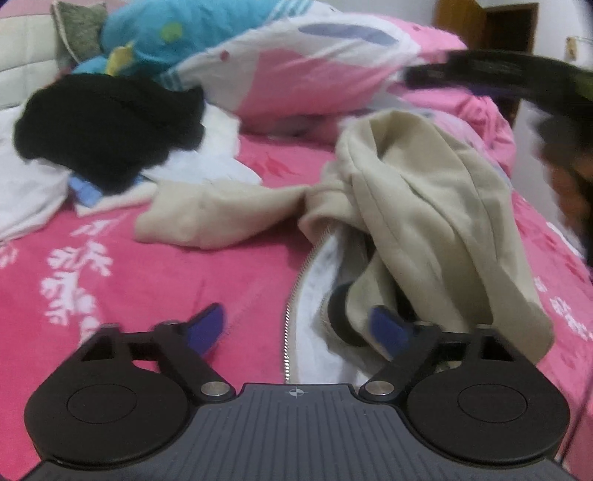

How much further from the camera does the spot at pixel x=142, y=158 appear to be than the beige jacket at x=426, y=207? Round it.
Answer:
4in
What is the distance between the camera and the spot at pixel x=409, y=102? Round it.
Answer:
22in
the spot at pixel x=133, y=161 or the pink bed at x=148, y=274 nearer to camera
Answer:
the pink bed at x=148, y=274
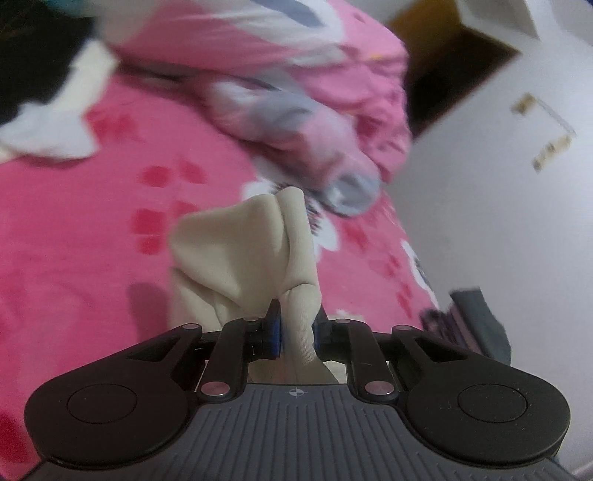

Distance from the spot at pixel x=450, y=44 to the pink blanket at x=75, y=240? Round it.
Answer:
119in
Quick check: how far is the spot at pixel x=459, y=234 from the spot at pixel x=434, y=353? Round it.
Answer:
67in
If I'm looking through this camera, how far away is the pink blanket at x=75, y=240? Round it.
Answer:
9in
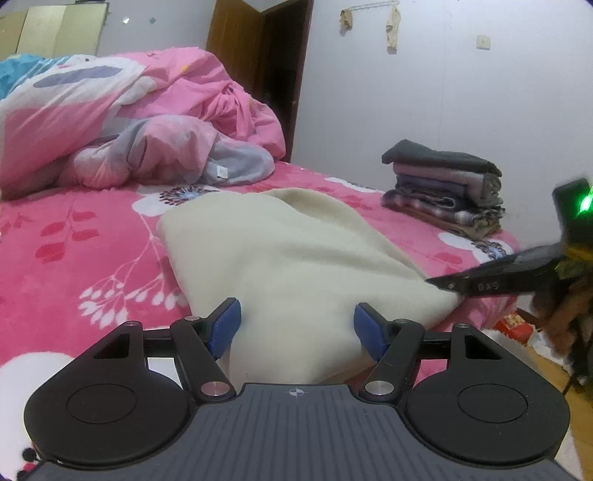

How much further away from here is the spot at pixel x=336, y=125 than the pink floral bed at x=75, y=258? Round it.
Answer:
62in
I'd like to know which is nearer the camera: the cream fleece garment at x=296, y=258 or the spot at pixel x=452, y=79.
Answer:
the cream fleece garment at x=296, y=258
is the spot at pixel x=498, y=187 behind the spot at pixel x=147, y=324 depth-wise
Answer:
yes
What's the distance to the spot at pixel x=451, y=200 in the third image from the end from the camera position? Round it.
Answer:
9in
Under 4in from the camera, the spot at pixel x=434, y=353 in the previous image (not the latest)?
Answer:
yes
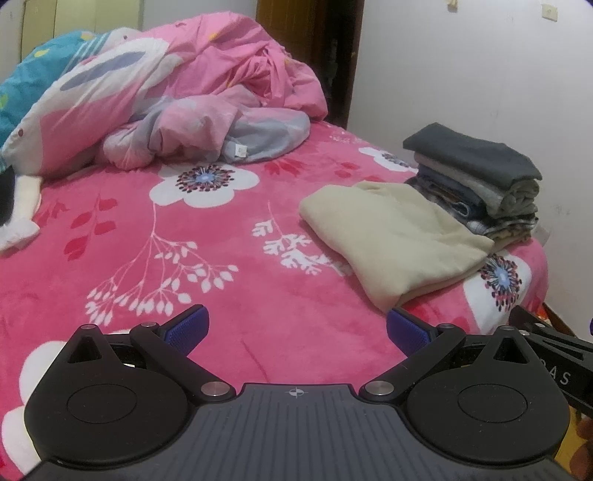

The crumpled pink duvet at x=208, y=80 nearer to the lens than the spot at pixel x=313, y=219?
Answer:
no
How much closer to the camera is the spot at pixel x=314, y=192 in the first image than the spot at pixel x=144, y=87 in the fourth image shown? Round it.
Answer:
12in
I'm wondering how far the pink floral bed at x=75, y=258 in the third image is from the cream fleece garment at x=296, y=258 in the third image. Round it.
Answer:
11in
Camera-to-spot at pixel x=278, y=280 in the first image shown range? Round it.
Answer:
9in
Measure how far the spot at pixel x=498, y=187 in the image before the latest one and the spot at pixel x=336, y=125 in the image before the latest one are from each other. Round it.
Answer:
58in
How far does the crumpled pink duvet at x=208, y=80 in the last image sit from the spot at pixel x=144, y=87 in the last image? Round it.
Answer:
8in
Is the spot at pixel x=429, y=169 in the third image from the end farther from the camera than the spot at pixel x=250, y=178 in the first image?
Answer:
yes
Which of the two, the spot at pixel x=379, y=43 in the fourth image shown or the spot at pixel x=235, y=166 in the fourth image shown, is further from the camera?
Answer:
the spot at pixel x=379, y=43 in the fourth image shown
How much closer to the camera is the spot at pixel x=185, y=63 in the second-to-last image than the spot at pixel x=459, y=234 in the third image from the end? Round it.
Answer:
31in
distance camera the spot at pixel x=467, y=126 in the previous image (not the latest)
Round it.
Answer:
46in
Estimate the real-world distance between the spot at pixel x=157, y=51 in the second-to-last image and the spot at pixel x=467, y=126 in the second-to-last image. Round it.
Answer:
56in
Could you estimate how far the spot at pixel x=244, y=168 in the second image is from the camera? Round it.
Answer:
20in
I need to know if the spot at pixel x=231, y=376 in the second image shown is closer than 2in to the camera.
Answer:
no
